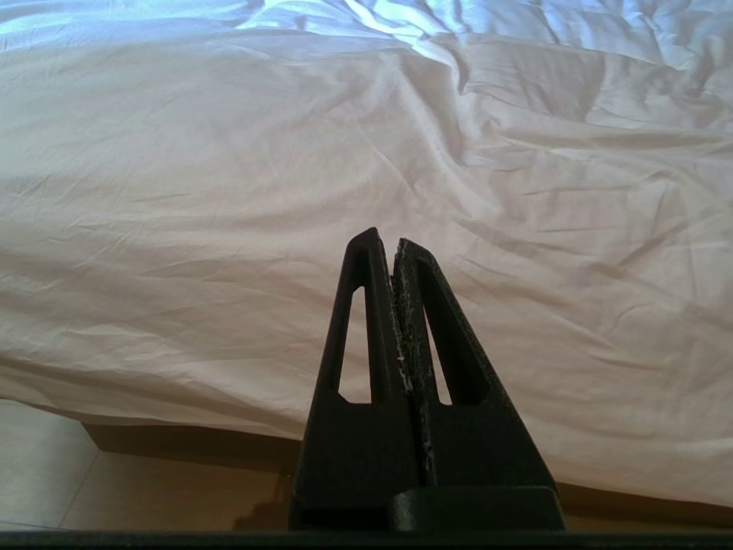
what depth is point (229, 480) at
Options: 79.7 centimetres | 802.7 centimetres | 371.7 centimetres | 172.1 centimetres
79.7 centimetres
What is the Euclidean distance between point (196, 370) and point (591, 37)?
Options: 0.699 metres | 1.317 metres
0.699 metres
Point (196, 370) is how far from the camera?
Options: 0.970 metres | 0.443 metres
0.443 metres
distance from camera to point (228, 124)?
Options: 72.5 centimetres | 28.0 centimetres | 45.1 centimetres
45.1 centimetres
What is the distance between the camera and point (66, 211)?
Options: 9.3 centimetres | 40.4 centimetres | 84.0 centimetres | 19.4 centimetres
40.4 centimetres
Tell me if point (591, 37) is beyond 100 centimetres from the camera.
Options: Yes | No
No
